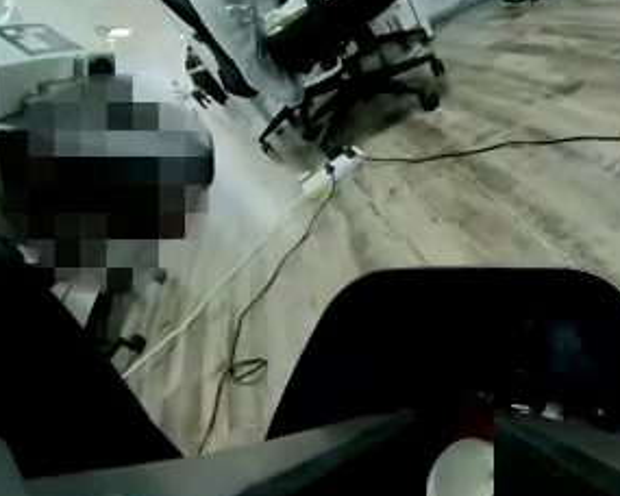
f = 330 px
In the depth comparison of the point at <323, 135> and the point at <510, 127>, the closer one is the point at <510, 127>.
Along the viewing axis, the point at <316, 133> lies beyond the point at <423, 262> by 876 millimeters.
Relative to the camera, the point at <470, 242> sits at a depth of 527 millimeters.
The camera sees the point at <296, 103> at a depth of 1164 millimeters.
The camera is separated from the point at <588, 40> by 721 millimeters.
